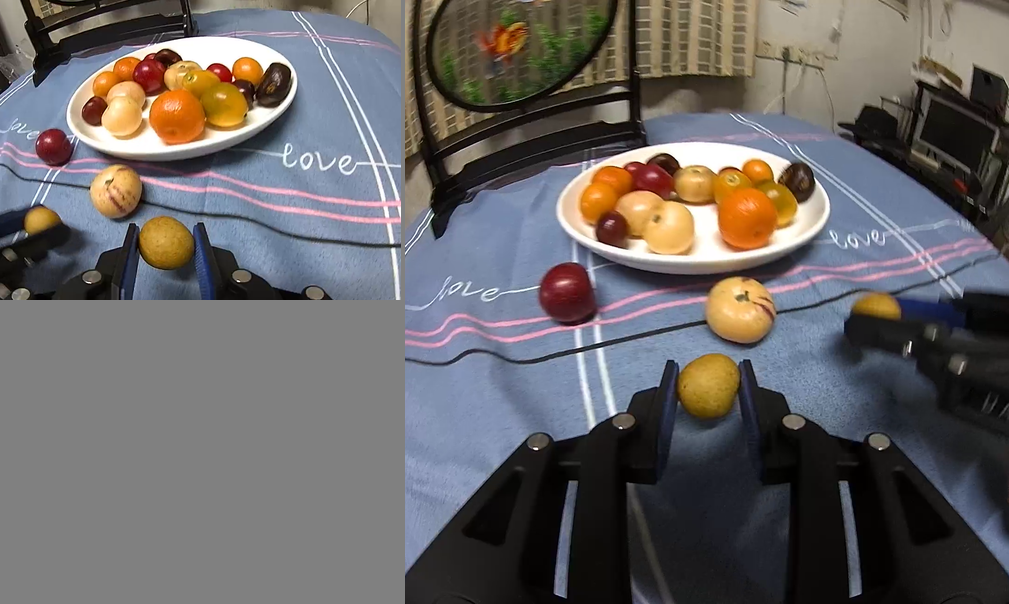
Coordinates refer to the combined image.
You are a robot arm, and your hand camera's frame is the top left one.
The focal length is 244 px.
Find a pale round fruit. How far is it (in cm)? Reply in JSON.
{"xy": [115, 191], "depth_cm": 16.5}
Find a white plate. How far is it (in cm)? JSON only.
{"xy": [230, 135], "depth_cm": 16.4}
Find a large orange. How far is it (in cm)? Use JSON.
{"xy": [177, 116], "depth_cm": 18.5}
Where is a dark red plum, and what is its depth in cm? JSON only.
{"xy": [53, 146], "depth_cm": 22.9}
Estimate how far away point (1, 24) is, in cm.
112.6
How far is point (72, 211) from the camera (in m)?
0.20
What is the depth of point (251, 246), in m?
0.14
